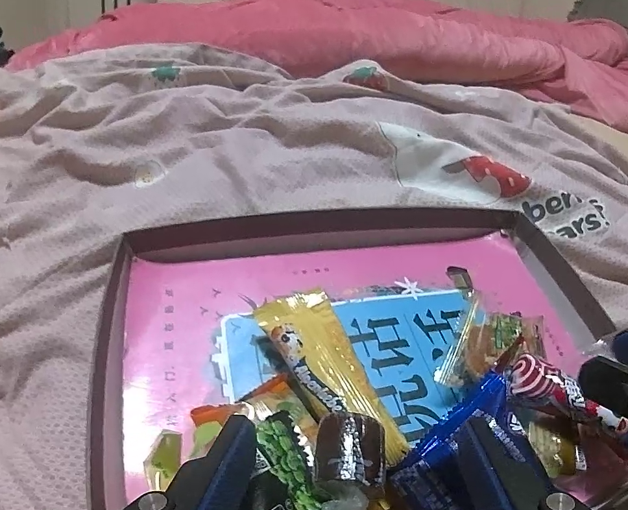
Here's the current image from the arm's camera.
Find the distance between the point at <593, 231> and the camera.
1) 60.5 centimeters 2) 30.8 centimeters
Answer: 2
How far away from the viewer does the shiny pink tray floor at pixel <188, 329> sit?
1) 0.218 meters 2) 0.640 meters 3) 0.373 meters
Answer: 1
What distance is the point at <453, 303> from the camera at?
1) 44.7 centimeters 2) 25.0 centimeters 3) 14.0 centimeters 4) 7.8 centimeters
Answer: 2
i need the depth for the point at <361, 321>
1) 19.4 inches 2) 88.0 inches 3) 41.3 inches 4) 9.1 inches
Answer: 4
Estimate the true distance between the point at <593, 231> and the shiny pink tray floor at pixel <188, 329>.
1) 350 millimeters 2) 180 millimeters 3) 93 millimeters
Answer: 1
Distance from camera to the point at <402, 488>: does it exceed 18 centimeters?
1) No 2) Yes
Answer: 1
